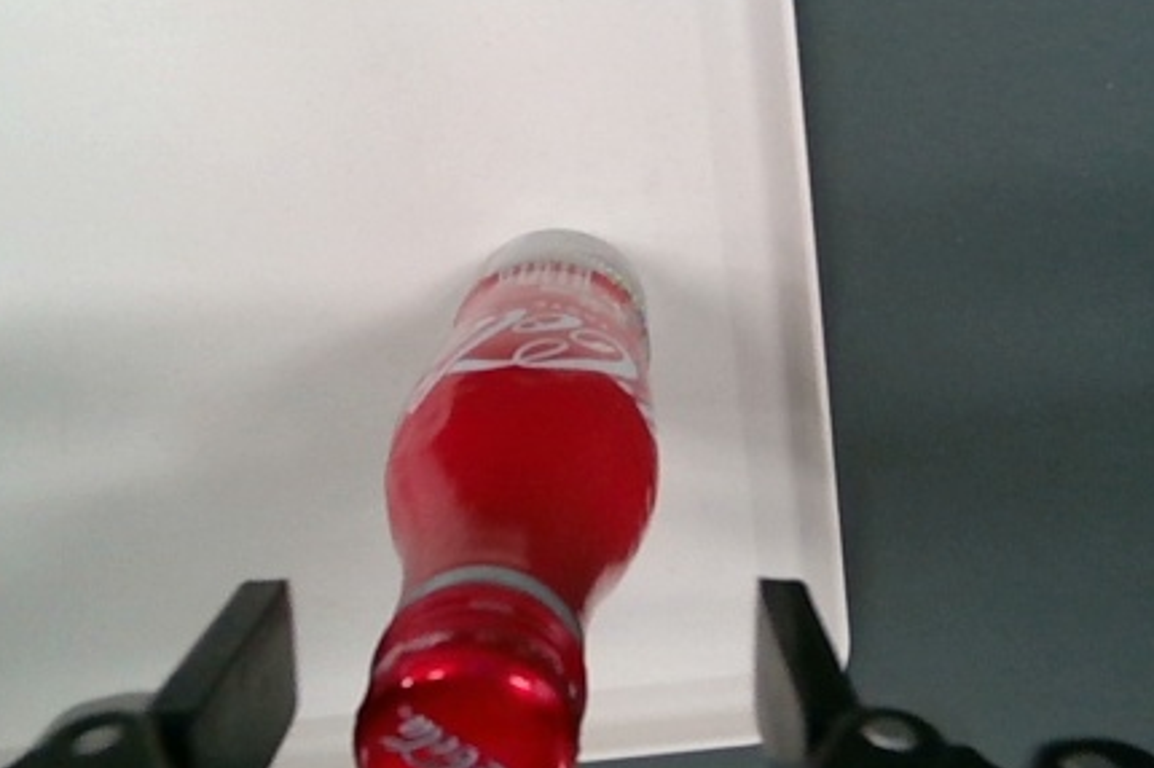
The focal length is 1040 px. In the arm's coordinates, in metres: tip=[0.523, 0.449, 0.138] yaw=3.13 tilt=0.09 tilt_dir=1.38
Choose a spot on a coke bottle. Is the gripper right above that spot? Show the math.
Coke bottle: at (516, 455)
Where the gripper would land: (511, 619)
Gap right in the picture: about 0.000 m
Gap up in the picture: about 0.019 m
Picture right, in the arm's axes = (cos(yaw), sin(yaw)) = (cos(3.13), sin(3.13)) = (-1.000, 0.012)
Picture up, in the arm's axes = (-sin(yaw), cos(yaw)) = (-0.012, -1.000)
Move = gap right * picture right + gap up * picture up = 0.000 * (-1.000, 0.012) + 0.019 * (-0.012, -1.000) = (0.000, -0.019) m
Target = tip + move = (0.523, 0.449) + (0.000, -0.019) = (0.523, 0.430) m
Length of the move = sqrt(0.000^2 + (-0.019)^2) = 0.019 m
Lined up (within 0.02 m)? 0.019 < 0.02, so yes
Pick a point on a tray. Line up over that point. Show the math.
Tray: at (111, 237)
Where the gripper would land: (511, 619)
Gap right in the picture: about -0.127 m
Gap up in the picture: about 0.032 m
Picture right, in the arm's axes = (cos(yaw), sin(yaw)) = (cos(3.13), sin(3.13)) = (-1.000, 0.012)
Picture up, in the arm's axes = (-sin(yaw), cos(yaw)) = (-0.012, -1.000)
Move = gap right * picture right + gap up * picture up = -0.127 * (-1.000, 0.012) + 0.032 * (-0.012, -1.000) = (0.127, -0.034) m
Target = tip + move = (0.523, 0.449) + (0.127, -0.034) = (0.650, 0.415) m
Length of the move = sqrt(0.127^2 + (-0.034)^2) = 0.131 m
Lined up before moving (within 0.02 m)? 0.131 >= 0.02, so no
